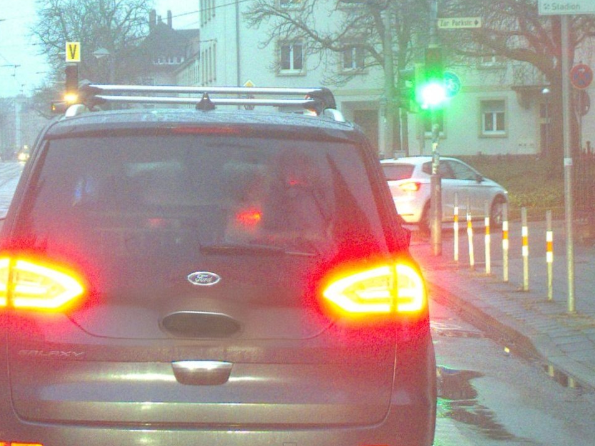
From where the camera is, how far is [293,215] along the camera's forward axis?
7.60 m

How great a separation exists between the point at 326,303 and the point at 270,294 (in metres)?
0.21

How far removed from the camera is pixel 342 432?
7546mm

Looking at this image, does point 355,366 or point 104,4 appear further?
point 104,4

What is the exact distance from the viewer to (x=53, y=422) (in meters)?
7.56

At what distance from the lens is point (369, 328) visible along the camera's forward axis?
762 centimetres

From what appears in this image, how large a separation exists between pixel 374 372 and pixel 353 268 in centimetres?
38

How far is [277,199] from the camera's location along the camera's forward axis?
757 centimetres

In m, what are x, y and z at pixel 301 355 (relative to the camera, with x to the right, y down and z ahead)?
(0.01, 0.47, 7.64)

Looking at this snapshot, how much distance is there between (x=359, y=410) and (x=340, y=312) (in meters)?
0.35

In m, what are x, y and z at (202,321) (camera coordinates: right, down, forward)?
(-0.34, 0.35, 7.57)

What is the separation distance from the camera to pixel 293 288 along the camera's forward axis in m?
7.59

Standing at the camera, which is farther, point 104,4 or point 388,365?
point 104,4

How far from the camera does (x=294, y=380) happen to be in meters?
7.50

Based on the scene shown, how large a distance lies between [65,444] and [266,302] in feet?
2.86

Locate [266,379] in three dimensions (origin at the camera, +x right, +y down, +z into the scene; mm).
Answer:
(-108, 544, 7513)

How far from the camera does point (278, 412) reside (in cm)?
754

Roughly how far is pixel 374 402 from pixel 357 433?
0.40ft

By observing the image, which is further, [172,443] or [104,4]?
[104,4]

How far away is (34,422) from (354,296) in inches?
47.8

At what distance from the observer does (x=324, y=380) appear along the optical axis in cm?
754
